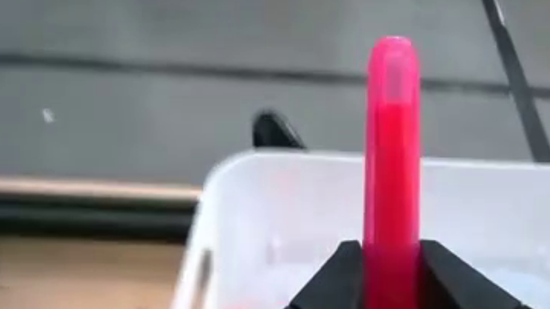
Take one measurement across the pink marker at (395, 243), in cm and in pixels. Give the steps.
True size ≈ 1.2 cm
Edges: (362, 243), (419, 244)
Size in pixels = √((419 − 362)² + (244 − 243)²) = 57 px
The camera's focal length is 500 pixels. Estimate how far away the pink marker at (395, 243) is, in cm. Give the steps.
Distance from the camera = focal length × true size ÷ size in pixels = 500 × 1.2 ÷ 57 = 10.5 cm
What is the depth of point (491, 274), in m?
0.27
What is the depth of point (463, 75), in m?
2.05
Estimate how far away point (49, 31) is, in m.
1.99
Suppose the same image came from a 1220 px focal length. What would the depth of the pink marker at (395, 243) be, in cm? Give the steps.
Distance from the camera = focal length × true size ÷ size in pixels = 1220 × 1.2 ÷ 57 = 25.7 cm
